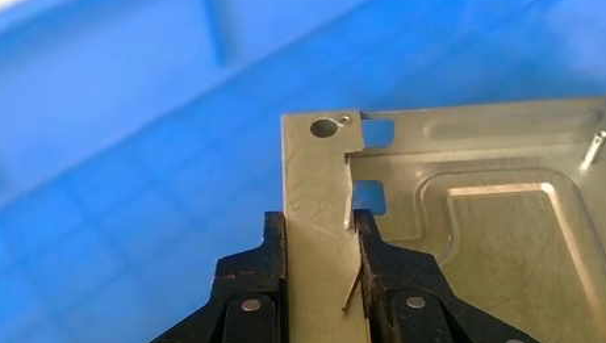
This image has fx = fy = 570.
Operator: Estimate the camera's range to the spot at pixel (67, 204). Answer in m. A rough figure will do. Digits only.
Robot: 0.29
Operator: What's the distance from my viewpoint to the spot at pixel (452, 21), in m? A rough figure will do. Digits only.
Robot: 0.38
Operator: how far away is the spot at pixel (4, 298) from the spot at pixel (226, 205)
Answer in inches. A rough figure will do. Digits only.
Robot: 4
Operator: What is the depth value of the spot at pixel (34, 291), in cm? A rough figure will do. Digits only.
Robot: 25
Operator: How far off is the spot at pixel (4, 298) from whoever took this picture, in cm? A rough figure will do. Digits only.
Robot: 25
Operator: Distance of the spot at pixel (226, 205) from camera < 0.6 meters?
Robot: Yes.
